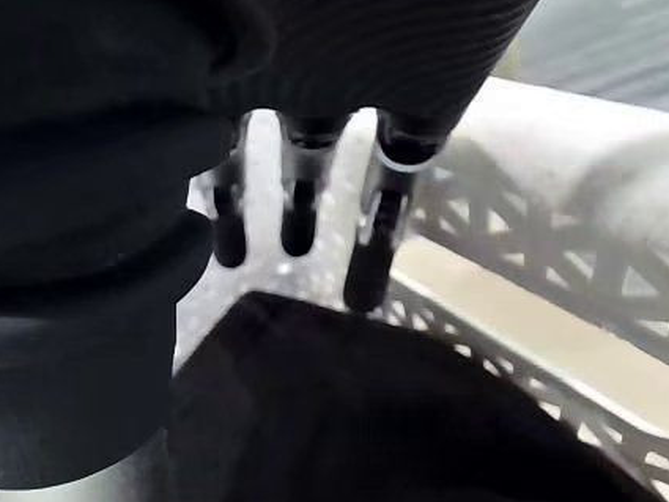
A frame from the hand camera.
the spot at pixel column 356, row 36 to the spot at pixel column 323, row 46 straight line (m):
0.004
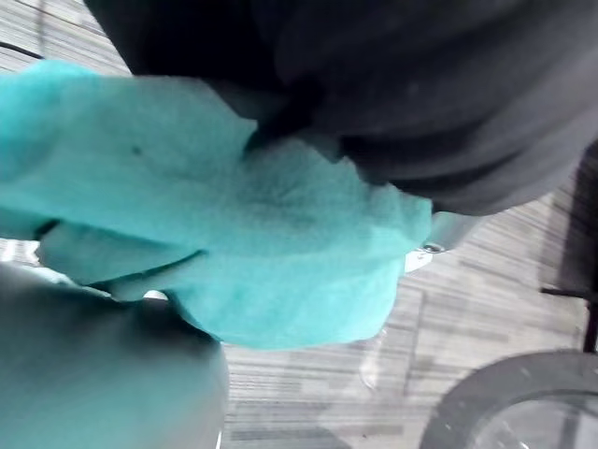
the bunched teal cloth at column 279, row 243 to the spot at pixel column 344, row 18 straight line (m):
0.049
